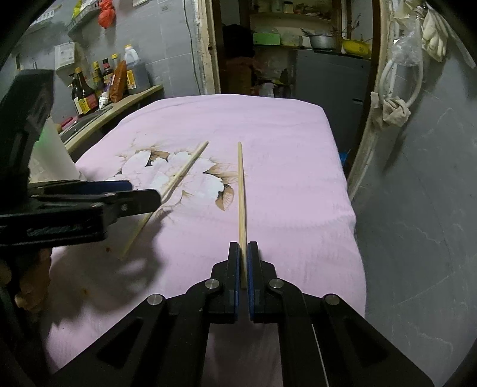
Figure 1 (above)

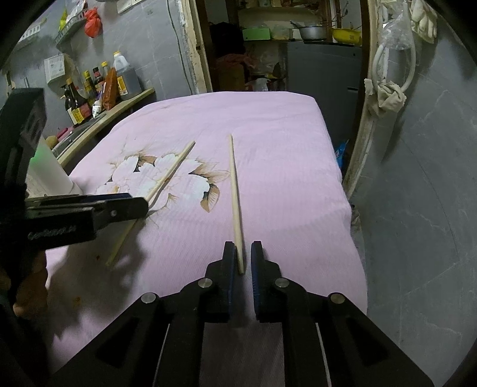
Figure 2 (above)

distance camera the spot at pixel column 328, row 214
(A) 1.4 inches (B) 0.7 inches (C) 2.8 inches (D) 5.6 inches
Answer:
D
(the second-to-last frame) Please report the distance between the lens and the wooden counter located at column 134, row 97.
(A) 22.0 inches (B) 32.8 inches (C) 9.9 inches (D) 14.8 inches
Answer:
A
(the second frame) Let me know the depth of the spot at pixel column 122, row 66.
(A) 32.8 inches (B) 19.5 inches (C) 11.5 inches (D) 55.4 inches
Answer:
B
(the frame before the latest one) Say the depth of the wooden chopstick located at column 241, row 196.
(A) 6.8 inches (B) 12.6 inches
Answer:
A
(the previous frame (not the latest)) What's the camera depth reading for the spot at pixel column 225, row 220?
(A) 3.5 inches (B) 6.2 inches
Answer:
B
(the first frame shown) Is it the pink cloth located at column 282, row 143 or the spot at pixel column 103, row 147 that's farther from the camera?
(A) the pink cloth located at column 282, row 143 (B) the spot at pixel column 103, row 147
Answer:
B
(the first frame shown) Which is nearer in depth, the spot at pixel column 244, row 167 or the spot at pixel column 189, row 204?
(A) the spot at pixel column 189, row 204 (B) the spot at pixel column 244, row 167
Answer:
A
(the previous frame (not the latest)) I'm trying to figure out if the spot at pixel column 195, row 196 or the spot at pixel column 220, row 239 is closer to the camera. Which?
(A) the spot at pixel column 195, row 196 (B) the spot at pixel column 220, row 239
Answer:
B
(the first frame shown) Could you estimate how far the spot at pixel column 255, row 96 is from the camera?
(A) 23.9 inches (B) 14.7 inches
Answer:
B
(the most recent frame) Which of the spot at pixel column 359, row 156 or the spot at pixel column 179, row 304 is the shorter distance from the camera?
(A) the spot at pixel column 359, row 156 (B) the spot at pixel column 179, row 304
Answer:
B
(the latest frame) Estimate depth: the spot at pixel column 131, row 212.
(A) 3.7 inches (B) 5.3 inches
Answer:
B
